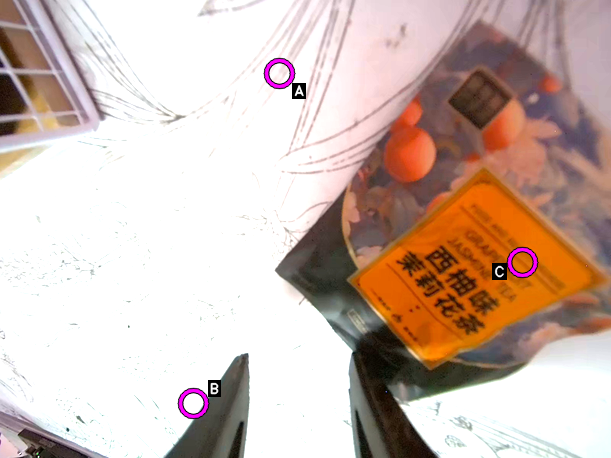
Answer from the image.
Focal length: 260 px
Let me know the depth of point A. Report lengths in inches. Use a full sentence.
From the lens, point A is about 2.8 inches away.
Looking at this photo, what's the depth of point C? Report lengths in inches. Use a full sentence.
The camera is separated from point C by 2.5 inches.
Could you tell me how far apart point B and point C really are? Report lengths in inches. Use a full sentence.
From point B to point C it is 7.9 inches.
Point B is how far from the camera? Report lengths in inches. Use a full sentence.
The picture puts point B at a depth of 7.0 inches.
